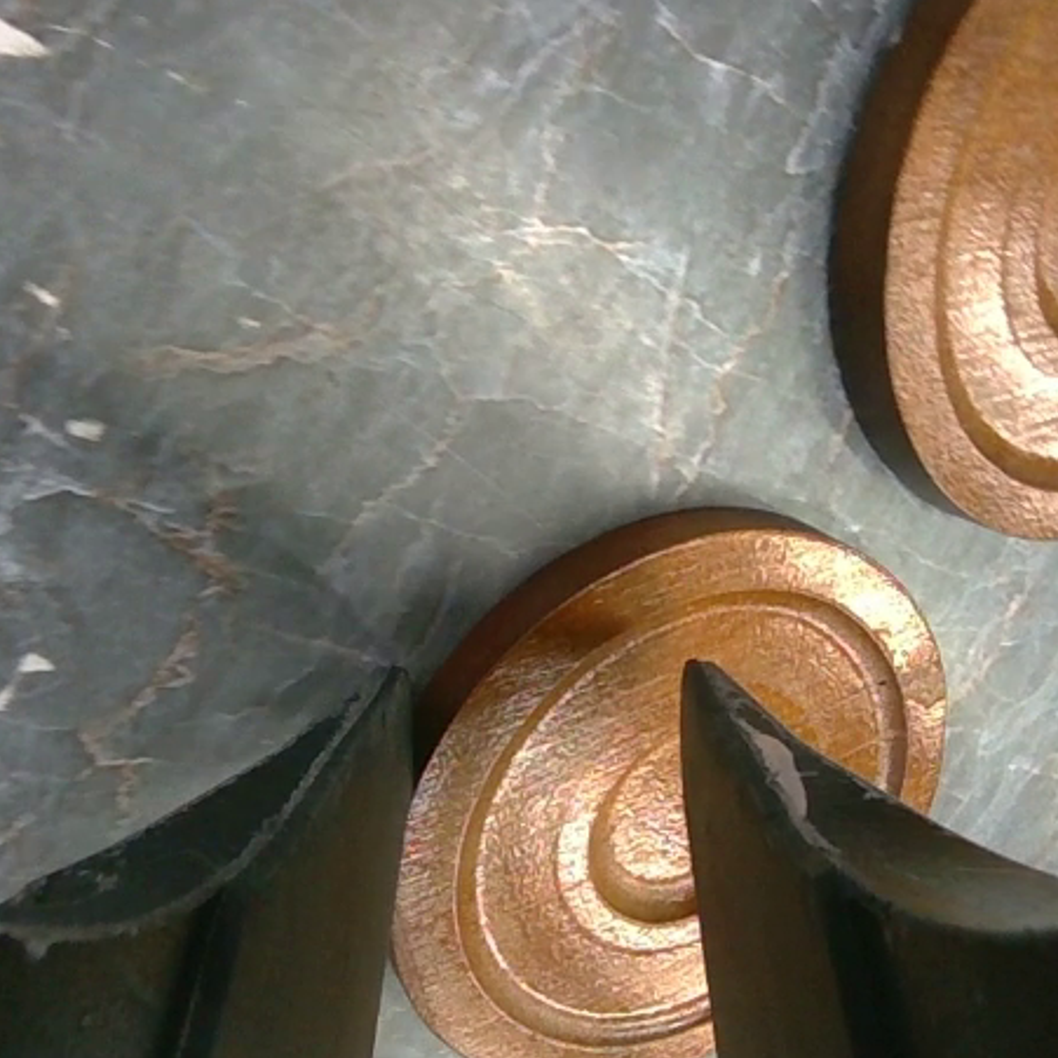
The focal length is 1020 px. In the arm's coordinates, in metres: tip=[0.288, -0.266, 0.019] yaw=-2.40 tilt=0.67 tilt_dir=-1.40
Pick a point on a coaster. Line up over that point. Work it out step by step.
Coaster: at (547, 953)
Spot straight below the gripper: (534, 679)
Gap right in the image ≈ 0.003 m
Gap up in the image ≈ -0.052 m
Image right, in the arm's axes = (cos(yaw), sin(yaw)) = (cos(-2.40), sin(-2.40)) = (-0.737, -0.675)
Image up, in the arm's axes = (-sin(yaw), cos(yaw)) = (0.675, -0.737)
Move = gap right × image right + gap up × image up = 0.003 × (-0.737, -0.675) + (-0.052) × (0.675, -0.737) = (-0.037, 0.036) m
Target = tip + move = (0.288, -0.266) + (-0.037, 0.036) = (0.251, -0.230) m
Length of the move = √((-0.037)² + 0.036²) = 0.052 m
Lined up before the move (within 0.02 m)? 0.052 ≥ 0.02, so no
